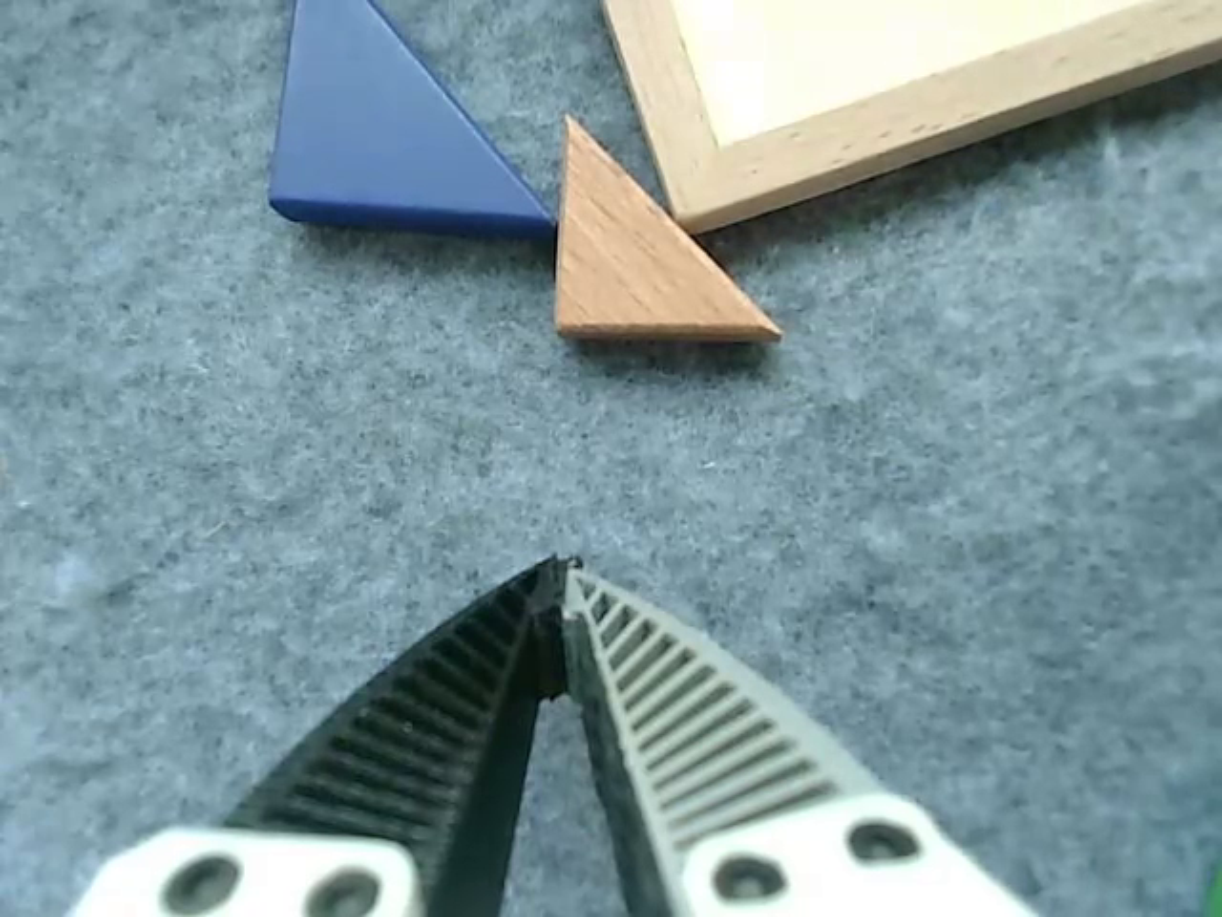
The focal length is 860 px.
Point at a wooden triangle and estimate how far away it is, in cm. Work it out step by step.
Position in the image: (631, 268)
Edge pixels: (563, 336), (675, 224)
Apparent size = √((675 − 563)² + (336 − 224)²) = 158 px
Real size ≈ 2.4 cm
Distance = focal length × real size / apparent size = 860 × 2.4 / 158 = 13.1 cm
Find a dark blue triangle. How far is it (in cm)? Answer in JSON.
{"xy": [384, 134], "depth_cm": 13.7}
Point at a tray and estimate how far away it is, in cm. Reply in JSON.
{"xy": [898, 86], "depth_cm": 12.8}
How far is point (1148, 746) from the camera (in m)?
0.124
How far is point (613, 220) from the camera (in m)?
0.131
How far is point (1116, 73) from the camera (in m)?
0.124
